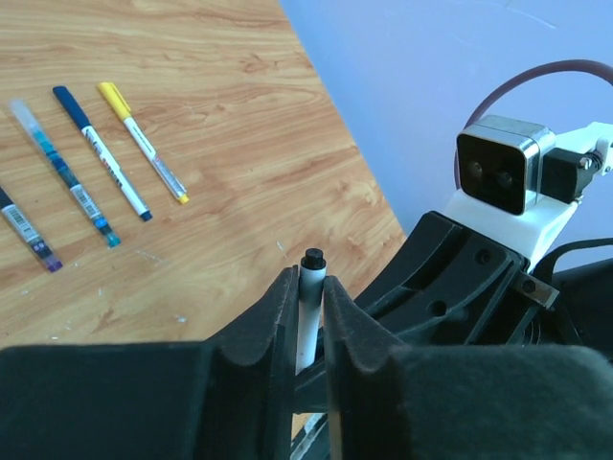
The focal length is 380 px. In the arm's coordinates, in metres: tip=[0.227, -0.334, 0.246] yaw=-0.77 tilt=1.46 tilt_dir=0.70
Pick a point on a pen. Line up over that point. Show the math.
Pen: pixel (107, 88)
Going straight down, the gripper lands at: (114, 364)
Offset right in the image ≈ -0.086 m
Offset up in the image ≈ 0.247 m
Image right, in the arm's axes = (cos(yaw), sin(yaw)) = (cos(-0.77), sin(-0.77)) = (0.718, -0.696)
Image up, in the arm's axes = (-sin(yaw), cos(yaw)) = (0.696, 0.718)
Move = offset right · image right + offset up · image up = -0.086 · (0.718, -0.696) + 0.247 · (0.696, 0.718) = (0.110, 0.237) m
Goal = tip + move = (0.227, -0.334) + (0.110, 0.237) = (0.337, -0.097) m
Distance to move = √(0.110² + 0.237²) = 0.261 m
Lined up to begin with (within 0.02 m)? 0.261 ≥ 0.02, so no
